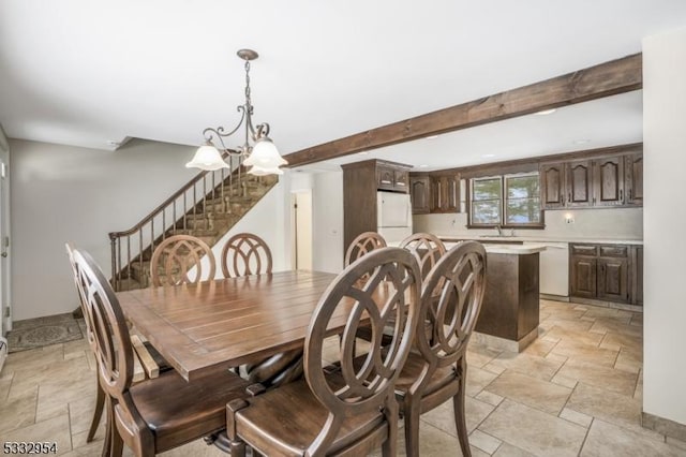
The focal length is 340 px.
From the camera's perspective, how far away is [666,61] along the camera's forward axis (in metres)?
1.87

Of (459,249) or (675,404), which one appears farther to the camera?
(675,404)

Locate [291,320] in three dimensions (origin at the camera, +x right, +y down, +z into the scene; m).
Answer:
(-0.23, 0.41, 1.50)

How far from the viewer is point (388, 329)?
2514 mm

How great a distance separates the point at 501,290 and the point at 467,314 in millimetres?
1837

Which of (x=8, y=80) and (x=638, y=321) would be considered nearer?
(x=8, y=80)

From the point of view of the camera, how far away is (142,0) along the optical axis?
1.55 meters

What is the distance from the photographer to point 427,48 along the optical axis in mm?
2020

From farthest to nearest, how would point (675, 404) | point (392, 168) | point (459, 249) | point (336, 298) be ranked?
point (392, 168), point (675, 404), point (459, 249), point (336, 298)

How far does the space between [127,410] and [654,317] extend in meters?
2.60

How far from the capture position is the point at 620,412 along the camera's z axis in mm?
2109

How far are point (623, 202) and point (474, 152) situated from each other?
2.07m

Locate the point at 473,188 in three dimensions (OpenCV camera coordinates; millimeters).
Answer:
(2388, -737, 6242)

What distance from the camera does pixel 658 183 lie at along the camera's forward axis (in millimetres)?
1884

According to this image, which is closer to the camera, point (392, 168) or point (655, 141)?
point (655, 141)

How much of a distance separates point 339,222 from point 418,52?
13.4 feet

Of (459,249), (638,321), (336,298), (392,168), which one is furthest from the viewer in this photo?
(392,168)

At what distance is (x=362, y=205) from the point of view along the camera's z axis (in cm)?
545

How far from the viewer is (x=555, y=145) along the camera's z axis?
14.8 ft

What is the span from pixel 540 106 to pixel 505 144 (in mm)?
2054

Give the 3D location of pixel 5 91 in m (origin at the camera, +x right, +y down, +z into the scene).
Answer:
(-2.51, -1.02, 2.54)

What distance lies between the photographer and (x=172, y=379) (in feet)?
4.81

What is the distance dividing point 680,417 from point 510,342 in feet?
4.27
